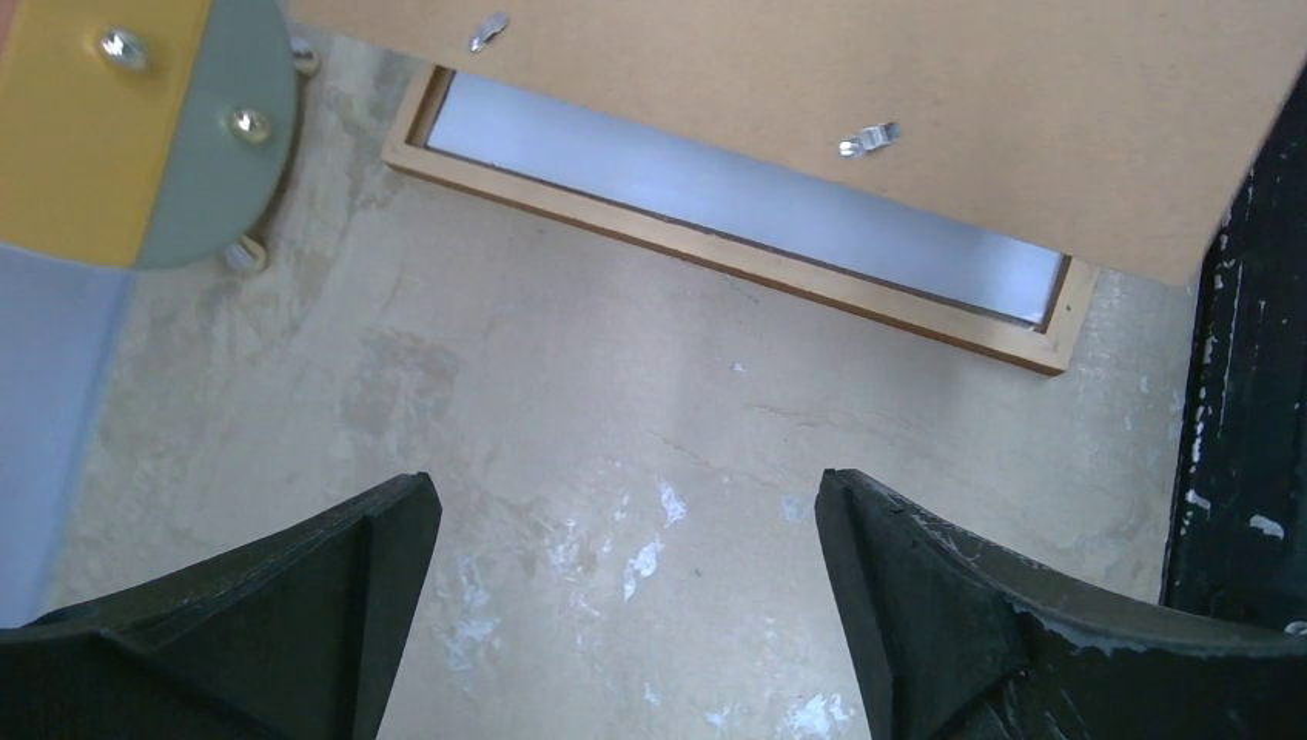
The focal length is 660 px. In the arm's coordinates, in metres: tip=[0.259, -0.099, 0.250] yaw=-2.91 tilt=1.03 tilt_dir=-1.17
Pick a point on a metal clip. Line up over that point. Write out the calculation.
Metal clip: at (882, 134)
Going straight down, the gripper lands at: (762, 491)
Error right in the picture ≈ 0.065 m
Error up in the picture ≈ 0.128 m
Picture right, in the arm's axes = (cos(yaw), sin(yaw)) = (cos(-2.91), sin(-2.91)) = (-0.973, -0.230)
Picture up, in the arm's axes = (-sin(yaw), cos(yaw)) = (0.230, -0.973)
Move = error right * picture right + error up * picture up = 0.065 * (-0.973, -0.230) + 0.128 * (0.230, -0.973) = (-0.034, -0.139) m
Goal = tip + move = (0.259, -0.099) + (-0.034, -0.139) = (0.225, -0.238) m
Distance to move = sqrt((-0.034)^2 + (-0.139)^2) = 0.143 m
Already lined up (within 0.02 m)? 0.143 >= 0.02, so no
